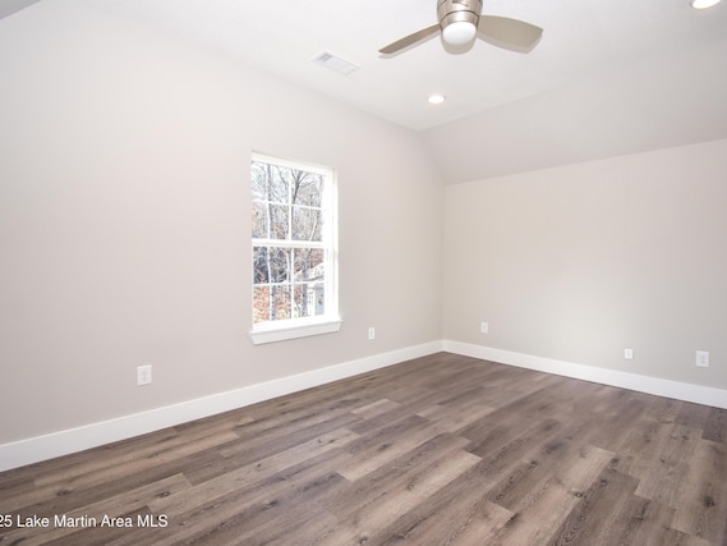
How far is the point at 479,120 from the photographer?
3.88 m

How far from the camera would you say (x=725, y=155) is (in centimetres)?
303

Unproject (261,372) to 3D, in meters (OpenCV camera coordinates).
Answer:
(-0.84, 0.82, 3.22)

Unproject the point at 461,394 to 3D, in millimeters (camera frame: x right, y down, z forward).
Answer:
(873, 1071, 3384)

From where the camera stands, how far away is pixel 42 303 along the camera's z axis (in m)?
2.28

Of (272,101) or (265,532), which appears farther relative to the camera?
(272,101)

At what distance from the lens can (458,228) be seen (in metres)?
4.81

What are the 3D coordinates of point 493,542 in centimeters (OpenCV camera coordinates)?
(55, 114, 162)

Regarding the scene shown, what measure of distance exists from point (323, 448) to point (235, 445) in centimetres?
56

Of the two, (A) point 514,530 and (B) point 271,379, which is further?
(B) point 271,379

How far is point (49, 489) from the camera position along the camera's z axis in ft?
6.63

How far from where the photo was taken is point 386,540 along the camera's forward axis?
5.38 feet

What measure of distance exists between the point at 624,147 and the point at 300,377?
3.60 metres

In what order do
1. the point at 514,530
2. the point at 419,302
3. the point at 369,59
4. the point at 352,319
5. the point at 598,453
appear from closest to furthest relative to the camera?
the point at 514,530, the point at 598,453, the point at 369,59, the point at 352,319, the point at 419,302

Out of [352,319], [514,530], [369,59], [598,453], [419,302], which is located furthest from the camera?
[419,302]

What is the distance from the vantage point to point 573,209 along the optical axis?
12.7ft

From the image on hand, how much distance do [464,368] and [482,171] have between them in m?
2.25

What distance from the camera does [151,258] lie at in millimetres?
2641

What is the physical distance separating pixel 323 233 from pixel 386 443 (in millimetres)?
2026

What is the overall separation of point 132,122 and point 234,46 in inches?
34.9

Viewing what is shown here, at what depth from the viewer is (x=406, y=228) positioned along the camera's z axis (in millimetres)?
4444

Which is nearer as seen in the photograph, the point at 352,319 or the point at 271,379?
the point at 271,379

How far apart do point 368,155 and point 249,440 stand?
9.26 feet
